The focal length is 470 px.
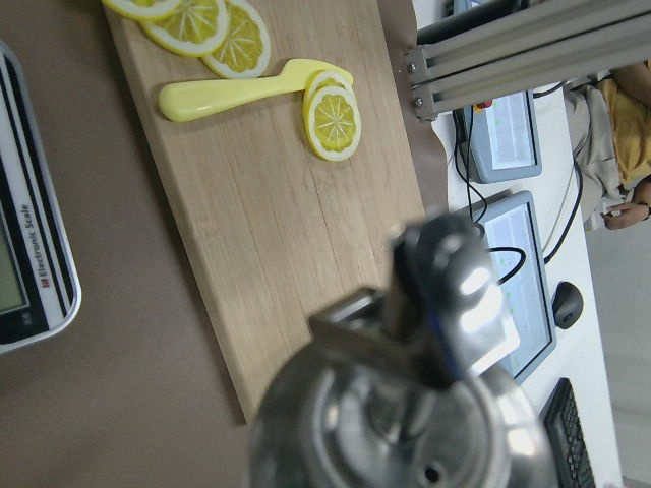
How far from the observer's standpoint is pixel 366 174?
1.308 ft

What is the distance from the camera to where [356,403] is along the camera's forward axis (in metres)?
0.15

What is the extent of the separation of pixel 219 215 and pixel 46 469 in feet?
0.55

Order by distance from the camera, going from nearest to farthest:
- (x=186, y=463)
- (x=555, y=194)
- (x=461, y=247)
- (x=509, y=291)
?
(x=461, y=247) → (x=186, y=463) → (x=509, y=291) → (x=555, y=194)

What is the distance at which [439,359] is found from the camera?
131mm

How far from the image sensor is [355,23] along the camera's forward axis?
394 millimetres

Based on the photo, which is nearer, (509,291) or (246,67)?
(246,67)

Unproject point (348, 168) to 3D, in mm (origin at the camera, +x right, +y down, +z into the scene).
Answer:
(18, -61, 383)

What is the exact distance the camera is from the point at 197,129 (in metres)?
0.29

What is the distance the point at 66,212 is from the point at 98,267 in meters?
0.03

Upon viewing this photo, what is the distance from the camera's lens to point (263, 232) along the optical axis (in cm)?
32.5

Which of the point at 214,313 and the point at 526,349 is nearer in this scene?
the point at 214,313

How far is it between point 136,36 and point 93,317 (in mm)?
161

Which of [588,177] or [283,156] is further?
[588,177]

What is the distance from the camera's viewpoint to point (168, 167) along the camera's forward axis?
28.1cm

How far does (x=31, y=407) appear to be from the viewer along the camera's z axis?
0.794 ft

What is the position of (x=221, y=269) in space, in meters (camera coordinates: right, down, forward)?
(-0.068, 0.018, 0.302)

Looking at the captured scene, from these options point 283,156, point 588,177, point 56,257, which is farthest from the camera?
point 588,177

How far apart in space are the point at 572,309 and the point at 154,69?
0.93 m

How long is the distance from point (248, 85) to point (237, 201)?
0.252 ft

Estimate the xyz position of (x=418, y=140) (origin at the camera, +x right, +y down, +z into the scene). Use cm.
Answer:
(9.1, -10.1, 46.6)

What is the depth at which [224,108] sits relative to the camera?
29.9 cm

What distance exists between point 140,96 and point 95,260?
9.8cm
